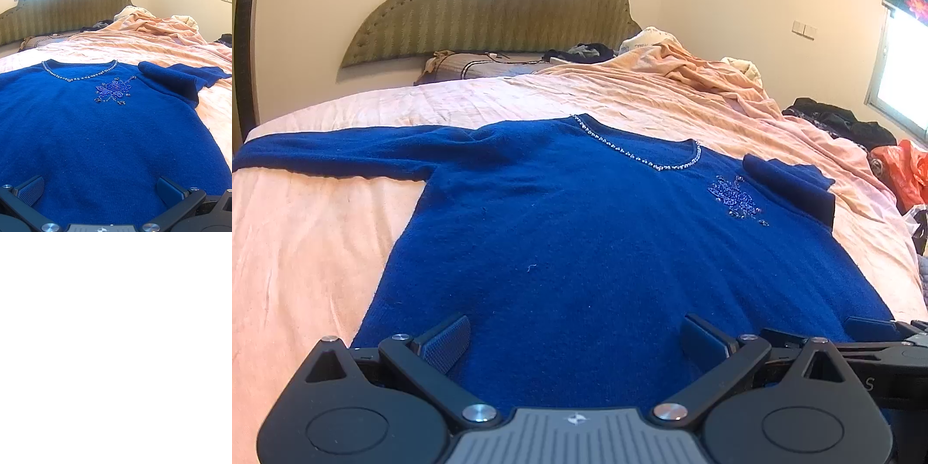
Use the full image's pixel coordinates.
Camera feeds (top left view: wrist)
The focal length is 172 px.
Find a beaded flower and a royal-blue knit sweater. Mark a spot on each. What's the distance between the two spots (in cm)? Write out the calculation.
Beaded flower: at (114, 90), depth ≈ 27.6 cm
Royal-blue knit sweater: at (80, 130), depth ≈ 19.0 cm
Gap across the image ≈ 8.4 cm
Depth gap = 27.6 - 19.0 = 8.6 cm
Distance = √(gap across the image² + depth gap²) = √(8.4² + 8.6²) = 12.0 cm
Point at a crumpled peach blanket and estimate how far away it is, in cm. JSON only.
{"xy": [161, 27], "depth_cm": 77.1}
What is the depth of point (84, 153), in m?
0.16
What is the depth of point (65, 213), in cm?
11.6
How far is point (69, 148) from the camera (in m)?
0.17
